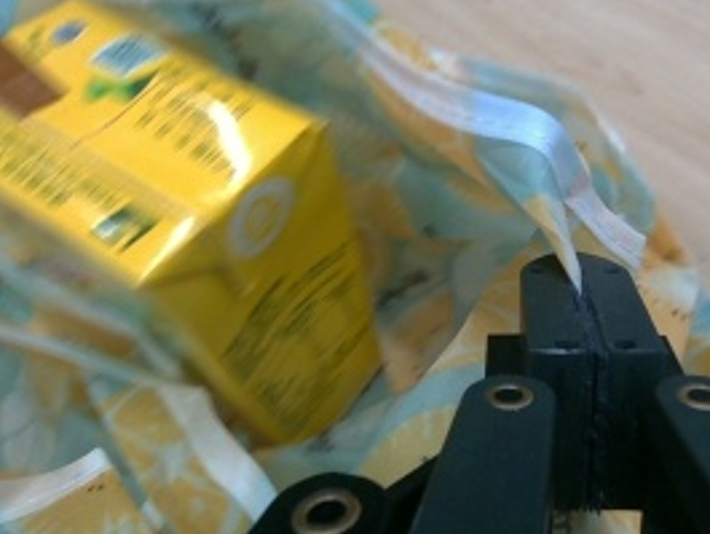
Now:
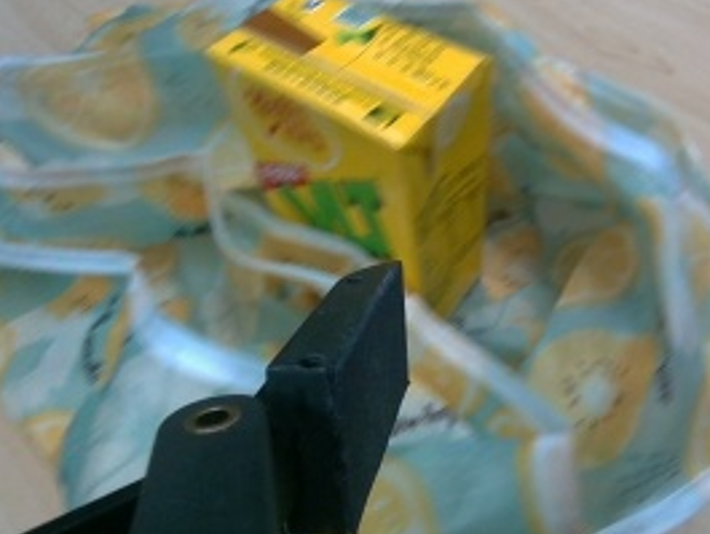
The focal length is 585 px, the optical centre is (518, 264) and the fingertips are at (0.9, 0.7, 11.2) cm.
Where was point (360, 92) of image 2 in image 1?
[98, 184]
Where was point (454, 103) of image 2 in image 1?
[254, 196]
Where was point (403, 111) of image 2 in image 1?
[159, 217]
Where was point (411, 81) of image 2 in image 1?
[185, 165]
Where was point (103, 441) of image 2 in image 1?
out of view
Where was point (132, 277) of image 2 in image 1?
out of view
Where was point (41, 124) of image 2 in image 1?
out of view
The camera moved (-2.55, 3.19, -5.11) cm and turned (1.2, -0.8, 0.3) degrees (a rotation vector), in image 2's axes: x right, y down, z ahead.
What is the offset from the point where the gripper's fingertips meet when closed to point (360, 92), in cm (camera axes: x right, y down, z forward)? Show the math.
Same point in image 1: (98, 184)
Lens distortion: small
Without the rotation = (98, 184) rotated by (-1.2, 0.8, -0.3) degrees = (111, 199)
Shift in x = 111 - 360 = -249 px
Pixels from centre = 111 - 518 = -407 px
Depth = (focal length × move right - pixels from centre × move ahead) / shift = (585 × (-2.55) - (-407) × (-5.11)) / (-249) = (-1491.75 - 2079.77) / (-249) = -3571.52 / (-249) = 14.3 cm
Right of the camera = (x - centre x) × depth / focal length = (360 - 518) × 14.3 / 585 = -3.9 cm
Down from the camera = (y - centre y) × depth / focal length = (92 - 264) × 14.3 / 585 = -4.2 cm
From the fingertips = (right, down, depth) - fingertips = (-3.9, -4.2, 14.3) - (0.9, 0.7, 11.2) = (-4.8, -4.9, 3.1) cm
Is that point where the fingertips would close? no
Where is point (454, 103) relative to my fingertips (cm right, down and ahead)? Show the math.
Same point in image 1: (254, 196)
Lens distortion: small
Without the rotation = (254, 196) rotated by (-1.2, 0.8, -0.3) degrees = (264, 210)
Shift in x = 264 - 454 = -190 px
Pixels from centre = 264 - 518 = -254 px
Depth = (focal length × move right - pixels from centre × move ahead) / shift = (585 × (-2.55) - (-254) × (-5.11)) / (-190) = (-1491.75 - 1297.94) / (-190) = -2789.69 / (-190) = 14.7 cm
Right of the camera = (x - centre x) × depth / focal length = (454 - 518) × 14.7 / 585 = -1.6 cm
Down from the camera = (y - centre y) × depth / focal length = (103 - 264) × 14.7 / 585 = -4.0 cm
From the fingertips = (right, down, depth) - fingertips = (-1.6, -4.0, 14.7) - (0.9, 0.7, 11.2) = (-2.5, -4.7, 3.5) cm
Is that point where the fingertips would close? no
